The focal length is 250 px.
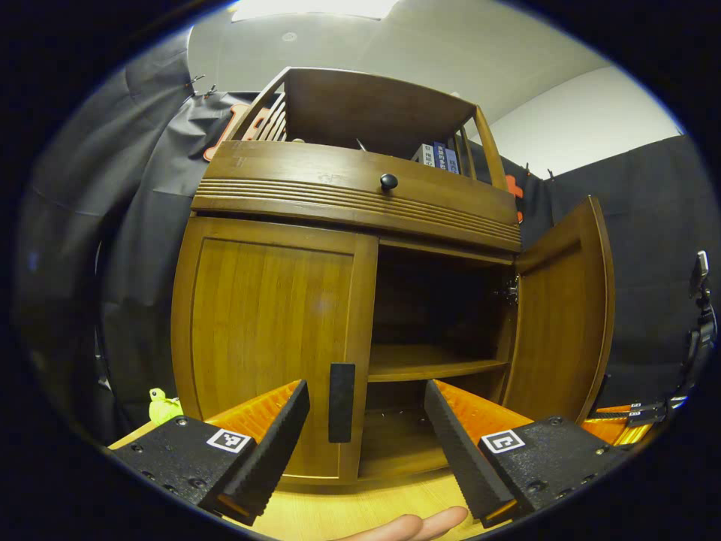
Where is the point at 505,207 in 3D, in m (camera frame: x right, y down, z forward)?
(0.256, -0.128, 0.360)

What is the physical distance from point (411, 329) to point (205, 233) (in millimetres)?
516

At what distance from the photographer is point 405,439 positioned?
1.263 ft

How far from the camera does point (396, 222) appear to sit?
0.305 metres

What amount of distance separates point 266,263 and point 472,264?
1.042 ft

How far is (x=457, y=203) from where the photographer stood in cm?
33.7

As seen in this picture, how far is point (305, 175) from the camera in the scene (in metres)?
0.299

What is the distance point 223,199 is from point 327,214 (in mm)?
142

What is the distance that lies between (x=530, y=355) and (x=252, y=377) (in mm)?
378

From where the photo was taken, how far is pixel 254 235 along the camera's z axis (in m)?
0.272

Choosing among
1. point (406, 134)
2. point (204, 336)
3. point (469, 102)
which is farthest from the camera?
point (406, 134)

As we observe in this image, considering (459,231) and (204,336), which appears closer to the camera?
(204,336)

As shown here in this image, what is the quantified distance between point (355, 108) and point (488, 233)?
63.4 cm

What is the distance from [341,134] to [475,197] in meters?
0.634

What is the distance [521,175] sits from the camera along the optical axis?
0.961 meters

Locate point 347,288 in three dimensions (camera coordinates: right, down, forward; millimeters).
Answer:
(-16, 24, 286)

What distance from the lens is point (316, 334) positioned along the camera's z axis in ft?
0.878

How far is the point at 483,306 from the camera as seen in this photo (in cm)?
40.4

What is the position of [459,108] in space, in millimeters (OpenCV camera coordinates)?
(298, -570, 535)

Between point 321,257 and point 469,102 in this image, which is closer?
point 321,257

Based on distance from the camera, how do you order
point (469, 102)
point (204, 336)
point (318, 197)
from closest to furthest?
1. point (204, 336)
2. point (318, 197)
3. point (469, 102)

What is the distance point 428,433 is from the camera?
411 mm

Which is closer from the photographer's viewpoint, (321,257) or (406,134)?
(321,257)
